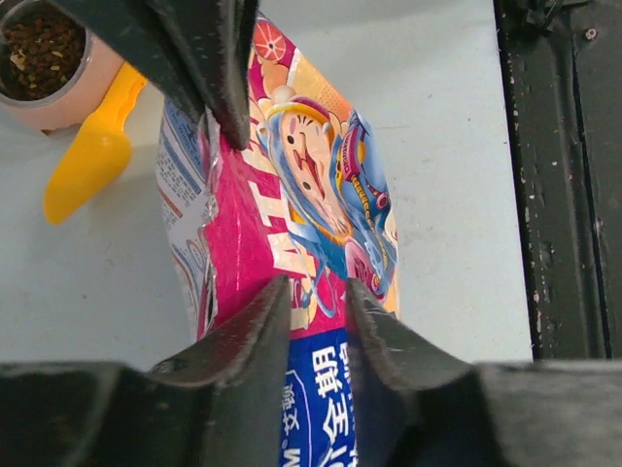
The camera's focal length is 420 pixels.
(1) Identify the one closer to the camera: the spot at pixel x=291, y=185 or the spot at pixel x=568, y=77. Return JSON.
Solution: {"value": "spot at pixel x=291, y=185"}
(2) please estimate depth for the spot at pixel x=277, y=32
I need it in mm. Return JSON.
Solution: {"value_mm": 200}
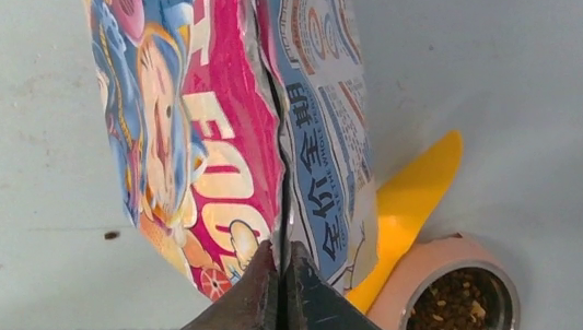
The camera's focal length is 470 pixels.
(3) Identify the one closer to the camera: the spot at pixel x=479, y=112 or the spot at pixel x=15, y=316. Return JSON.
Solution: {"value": "spot at pixel x=15, y=316"}
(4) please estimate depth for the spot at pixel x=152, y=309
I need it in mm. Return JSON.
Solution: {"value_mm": 408}
